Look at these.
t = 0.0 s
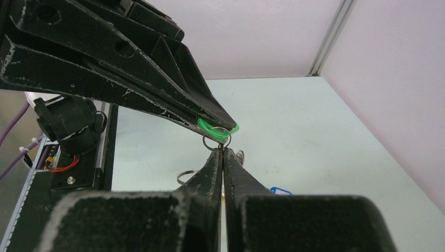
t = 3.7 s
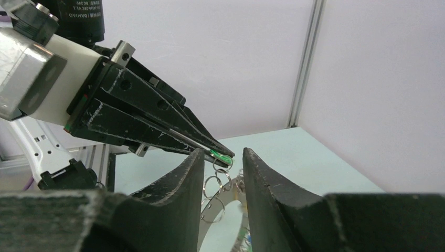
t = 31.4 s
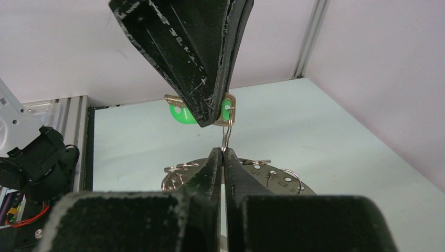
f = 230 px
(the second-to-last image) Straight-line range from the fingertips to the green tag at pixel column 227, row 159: 6 cm.
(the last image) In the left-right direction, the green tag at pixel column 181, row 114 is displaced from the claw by 3 cm left.
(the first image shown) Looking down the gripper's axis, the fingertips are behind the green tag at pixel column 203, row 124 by 1 cm.
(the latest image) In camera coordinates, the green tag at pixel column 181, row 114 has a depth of 16 cm.
